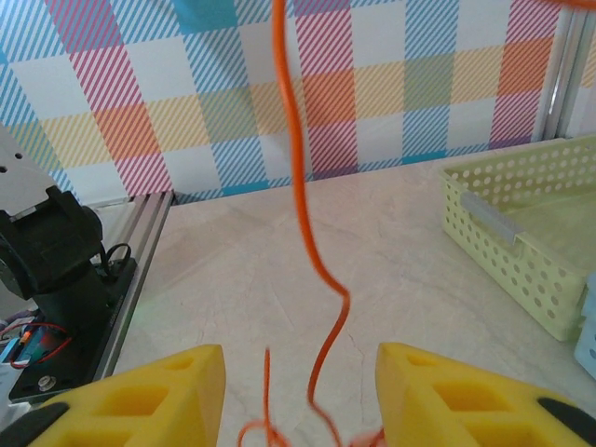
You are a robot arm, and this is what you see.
Depth to the point at column 376, row 211, please. Answer in cm. Return JSON. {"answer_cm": 52.0}
camera to the point at column 122, row 97 distance pls
Answer in cm. Return JSON. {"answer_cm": 58.5}
The point at column 575, row 159: less than 22 centimeters from camera? Return JSON. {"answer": false}
Work out how far the point at column 522, row 182 is from the camera's viewpoint. Answer in cm. Return JSON. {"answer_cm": 45.5}
how far away is the point at column 360, row 407 from the camera in this shot
Answer in cm. Return JSON. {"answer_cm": 28.4}
Is the point at column 157, row 313 or is the point at column 574, row 185 the farther one from the camera? Return JSON. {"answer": "point at column 574, row 185"}
